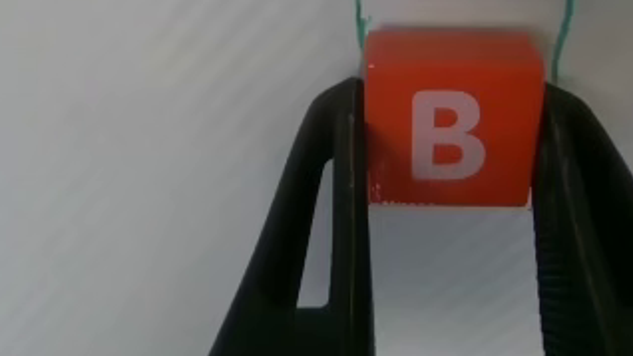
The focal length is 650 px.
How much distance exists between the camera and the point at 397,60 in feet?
0.348

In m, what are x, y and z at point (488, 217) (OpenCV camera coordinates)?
(0.038, 0.009, 0.139)

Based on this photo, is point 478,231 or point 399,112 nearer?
point 399,112

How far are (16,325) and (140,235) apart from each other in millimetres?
44

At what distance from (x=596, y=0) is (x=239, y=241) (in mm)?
91

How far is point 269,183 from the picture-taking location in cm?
14.1

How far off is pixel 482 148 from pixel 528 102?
1.1 cm

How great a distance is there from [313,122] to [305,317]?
0.041 m

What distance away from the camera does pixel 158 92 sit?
132mm

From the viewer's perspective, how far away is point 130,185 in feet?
0.475

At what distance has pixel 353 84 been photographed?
119 mm

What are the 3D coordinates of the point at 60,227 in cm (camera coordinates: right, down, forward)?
(-5.7, 1.1, 15.2)

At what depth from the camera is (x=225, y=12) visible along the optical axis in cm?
12.2

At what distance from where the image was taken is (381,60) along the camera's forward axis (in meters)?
0.107

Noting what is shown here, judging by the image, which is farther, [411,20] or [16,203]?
[16,203]

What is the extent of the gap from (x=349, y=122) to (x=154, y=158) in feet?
0.169

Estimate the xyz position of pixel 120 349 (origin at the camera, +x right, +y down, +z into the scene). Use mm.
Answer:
(-48, 42, 170)

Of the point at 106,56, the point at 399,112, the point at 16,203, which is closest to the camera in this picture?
the point at 399,112

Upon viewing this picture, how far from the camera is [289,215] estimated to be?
95 mm

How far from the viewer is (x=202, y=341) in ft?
0.545

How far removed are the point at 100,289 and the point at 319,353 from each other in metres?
0.099

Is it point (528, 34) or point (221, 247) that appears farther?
point (221, 247)

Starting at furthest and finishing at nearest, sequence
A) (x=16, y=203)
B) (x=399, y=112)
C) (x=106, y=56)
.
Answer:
1. (x=16, y=203)
2. (x=106, y=56)
3. (x=399, y=112)
